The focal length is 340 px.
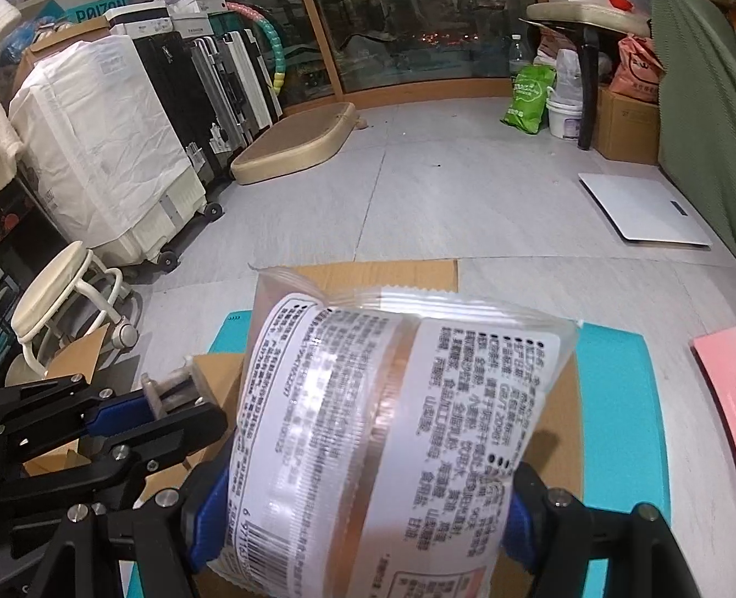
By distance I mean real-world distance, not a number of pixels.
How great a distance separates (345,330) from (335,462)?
32mm

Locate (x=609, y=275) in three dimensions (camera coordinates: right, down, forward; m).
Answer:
(0.373, -0.048, 0.425)

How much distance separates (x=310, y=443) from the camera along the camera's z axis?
0.237 ft

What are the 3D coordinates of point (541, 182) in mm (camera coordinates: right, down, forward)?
(377, -264, 642)

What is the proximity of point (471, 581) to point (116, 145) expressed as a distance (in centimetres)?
85.8

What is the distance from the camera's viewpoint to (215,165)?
0.97 meters

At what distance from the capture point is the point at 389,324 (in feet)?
0.28

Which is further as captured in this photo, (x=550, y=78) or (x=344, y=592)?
(x=550, y=78)

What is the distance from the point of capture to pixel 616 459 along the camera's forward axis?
0.796 feet

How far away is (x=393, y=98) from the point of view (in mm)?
1308

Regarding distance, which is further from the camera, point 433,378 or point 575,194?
point 575,194

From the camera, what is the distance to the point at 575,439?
12.7 cm

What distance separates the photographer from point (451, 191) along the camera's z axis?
0.67m

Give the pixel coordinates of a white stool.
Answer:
(63, 299)

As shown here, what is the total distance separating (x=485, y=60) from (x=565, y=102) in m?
0.95

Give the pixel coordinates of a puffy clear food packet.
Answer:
[393,442]

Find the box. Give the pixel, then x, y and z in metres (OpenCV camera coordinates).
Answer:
(382, 271), at (0.012, -0.022, 0.277)

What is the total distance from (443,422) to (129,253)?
821 millimetres

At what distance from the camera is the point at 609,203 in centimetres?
52.6

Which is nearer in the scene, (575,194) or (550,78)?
(575,194)
